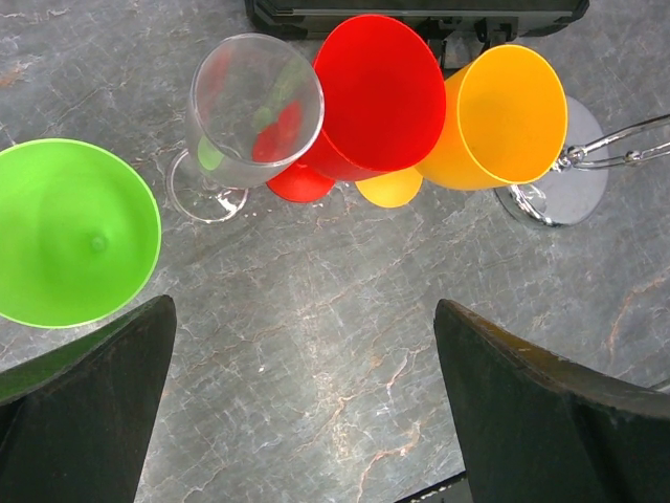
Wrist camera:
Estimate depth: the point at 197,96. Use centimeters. around 17.2 cm
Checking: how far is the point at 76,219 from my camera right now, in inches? around 11.0 in
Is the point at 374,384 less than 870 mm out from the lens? yes
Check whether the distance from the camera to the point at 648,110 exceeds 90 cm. no
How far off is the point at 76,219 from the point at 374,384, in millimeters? around 283 mm
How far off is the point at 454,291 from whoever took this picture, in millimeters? around 452 mm
